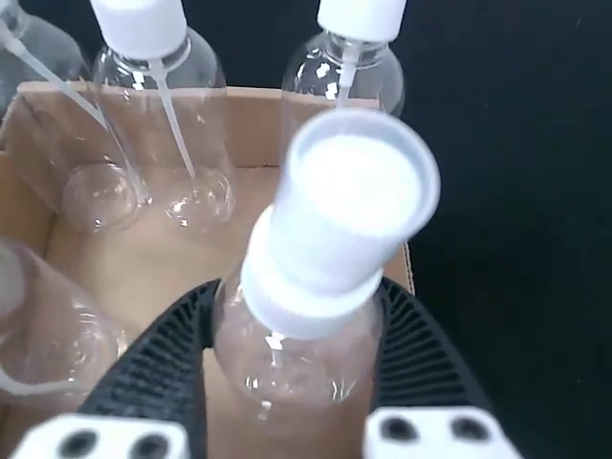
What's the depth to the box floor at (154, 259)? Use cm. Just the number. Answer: 19.8
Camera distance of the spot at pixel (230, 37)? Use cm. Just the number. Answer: 26.0
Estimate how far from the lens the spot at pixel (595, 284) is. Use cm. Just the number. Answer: 20.6
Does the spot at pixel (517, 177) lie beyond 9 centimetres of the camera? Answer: Yes
